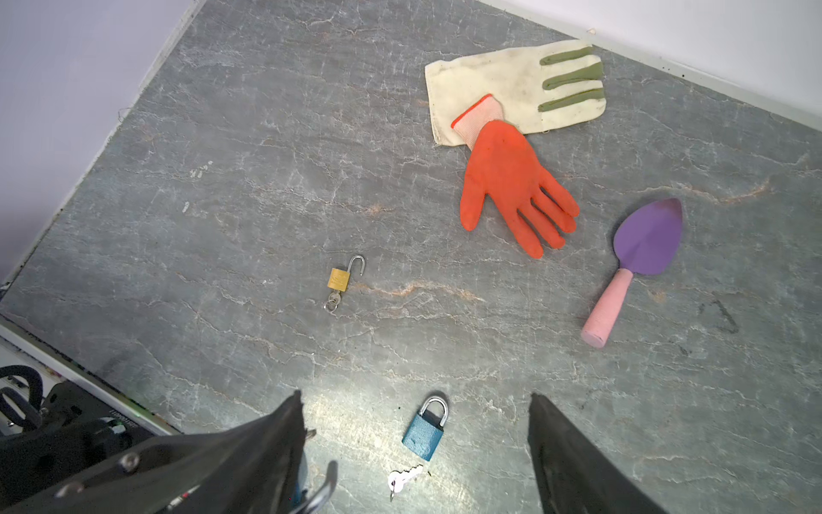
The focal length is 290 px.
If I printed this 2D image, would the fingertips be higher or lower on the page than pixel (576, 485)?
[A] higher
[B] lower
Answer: A
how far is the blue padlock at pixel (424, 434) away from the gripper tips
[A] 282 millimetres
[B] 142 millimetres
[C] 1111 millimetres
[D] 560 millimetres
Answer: A
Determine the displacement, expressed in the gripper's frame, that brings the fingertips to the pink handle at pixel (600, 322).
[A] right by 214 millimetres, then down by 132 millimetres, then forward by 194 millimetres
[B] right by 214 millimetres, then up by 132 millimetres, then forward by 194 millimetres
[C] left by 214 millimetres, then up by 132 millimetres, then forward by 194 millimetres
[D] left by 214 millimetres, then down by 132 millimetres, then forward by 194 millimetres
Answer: A
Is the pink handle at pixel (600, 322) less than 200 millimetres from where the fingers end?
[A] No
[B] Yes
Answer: A
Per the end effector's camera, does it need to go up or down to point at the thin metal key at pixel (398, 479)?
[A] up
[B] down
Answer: B
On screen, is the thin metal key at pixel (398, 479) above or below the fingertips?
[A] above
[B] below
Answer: B
